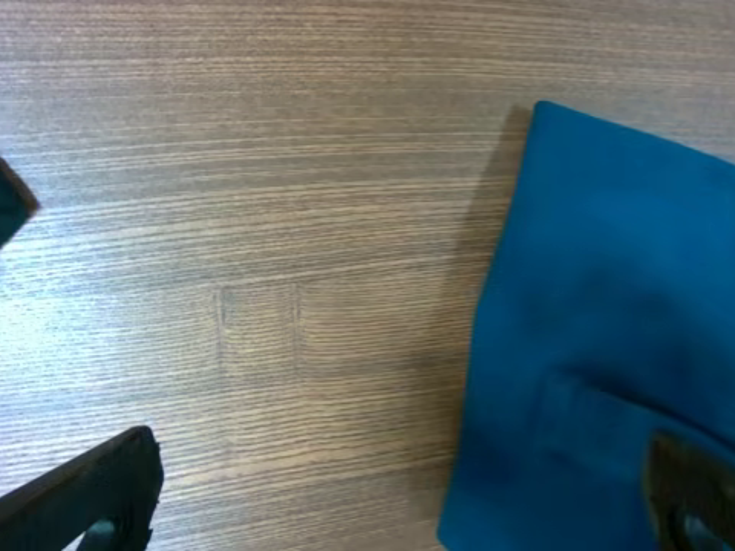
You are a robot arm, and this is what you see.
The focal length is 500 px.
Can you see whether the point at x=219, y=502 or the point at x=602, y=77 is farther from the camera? The point at x=602, y=77.
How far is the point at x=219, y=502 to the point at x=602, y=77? 31.4cm.
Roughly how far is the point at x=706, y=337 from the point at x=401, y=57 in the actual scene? 24.0cm.
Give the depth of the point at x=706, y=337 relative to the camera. 28.1cm.
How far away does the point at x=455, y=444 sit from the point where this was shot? 26.6cm.
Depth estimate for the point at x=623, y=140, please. 27.4cm.
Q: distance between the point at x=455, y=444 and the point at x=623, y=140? 19.7cm.
